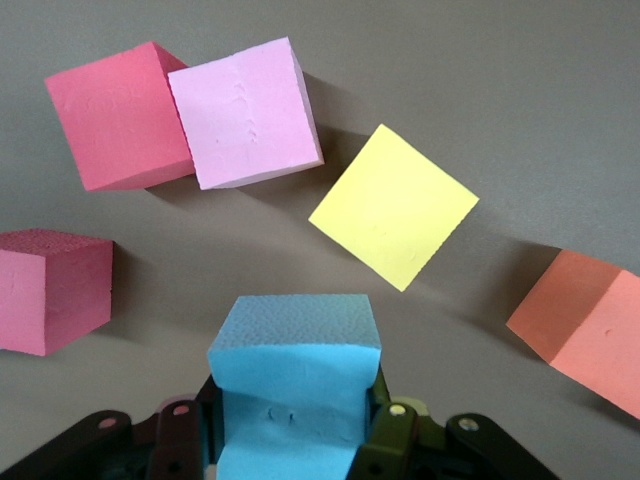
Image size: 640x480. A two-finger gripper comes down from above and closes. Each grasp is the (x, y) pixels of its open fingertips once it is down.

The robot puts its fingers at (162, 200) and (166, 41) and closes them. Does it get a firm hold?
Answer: Yes

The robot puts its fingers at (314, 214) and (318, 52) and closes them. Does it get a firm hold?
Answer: No

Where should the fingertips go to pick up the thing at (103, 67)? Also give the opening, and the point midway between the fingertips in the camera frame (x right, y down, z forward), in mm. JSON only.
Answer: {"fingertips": [[179, 45], [221, 201]], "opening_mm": 90, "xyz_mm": [-70, -69, 223]}

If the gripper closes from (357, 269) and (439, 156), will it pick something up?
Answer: Yes

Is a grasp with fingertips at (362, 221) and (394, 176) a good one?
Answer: No

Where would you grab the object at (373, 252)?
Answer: [[332, 253], [431, 146]]

